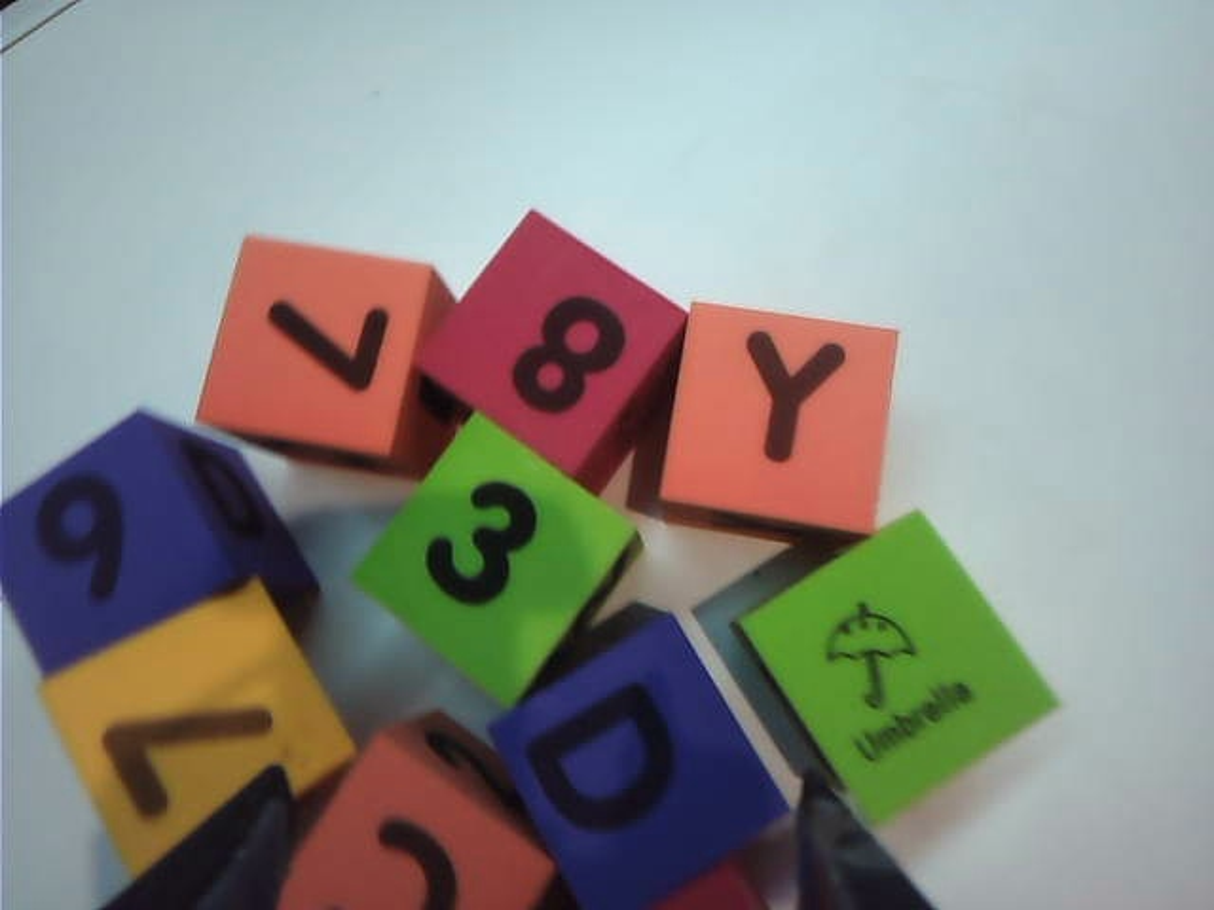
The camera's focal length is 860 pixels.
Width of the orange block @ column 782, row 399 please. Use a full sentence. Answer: Measured across, the orange block @ column 782, row 399 comes to 4.9 centimetres.
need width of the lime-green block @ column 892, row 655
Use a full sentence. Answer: The breadth of the lime-green block @ column 892, row 655 is about 5.0 centimetres.
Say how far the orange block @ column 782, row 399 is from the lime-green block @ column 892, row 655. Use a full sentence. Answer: The distance from the orange block @ column 782, row 399 to the lime-green block @ column 892, row 655 is 6.4 centimetres.
